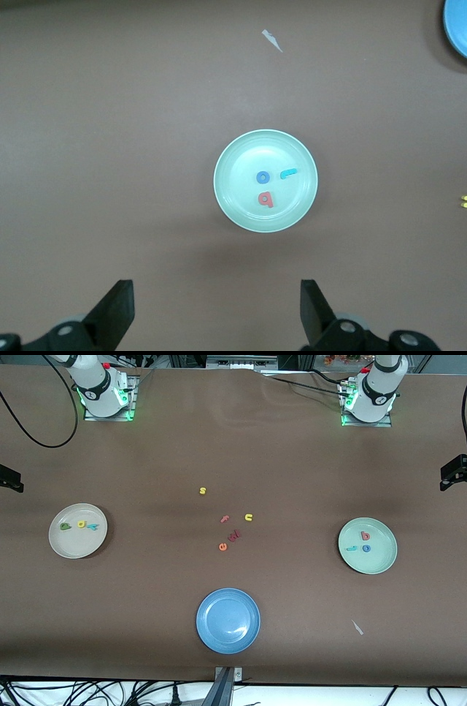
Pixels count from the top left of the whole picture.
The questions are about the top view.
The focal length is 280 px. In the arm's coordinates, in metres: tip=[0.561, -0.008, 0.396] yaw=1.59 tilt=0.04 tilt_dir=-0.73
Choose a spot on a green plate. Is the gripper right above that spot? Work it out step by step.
Green plate: at (233, 186)
Spot straight below the gripper: (236, 186)
Error right in the image ~ -0.005 m
Error up in the image ~ -0.001 m
Image right, in the arm's axes = (cos(yaw), sin(yaw)) = (cos(1.59), sin(1.59)) = (-0.019, 1.000)
Image up, in the arm's axes = (-sin(yaw), cos(yaw)) = (-1.000, -0.019)
Move = error right * image right + error up * image up = -0.005 * (-0.019, 1.000) + (-0.001) * (-1.000, -0.019) = (0.001, -0.005) m
Target = tip + move = (0.561, -0.008) + (0.001, -0.005) = (0.562, -0.013) m
Length of the move = sqrt(0.001**2 + (-0.005)**2) = 0.005 m
Lined up (within 0.02 m)? 0.005 < 0.02, so yes
